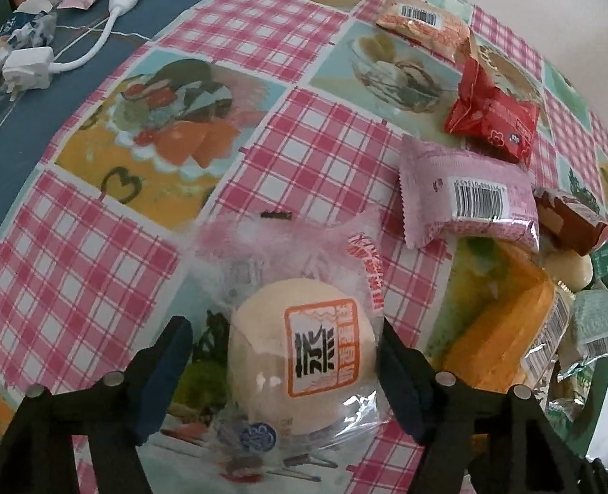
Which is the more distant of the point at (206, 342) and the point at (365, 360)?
It's the point at (206, 342).
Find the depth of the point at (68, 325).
107 millimeters, roughly.
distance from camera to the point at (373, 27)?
About 203 millimeters.
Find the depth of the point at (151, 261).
It's about 125 millimeters away.
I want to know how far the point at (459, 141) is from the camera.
Estimated at 177 millimeters.
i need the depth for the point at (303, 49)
Its depth is about 178 millimeters.
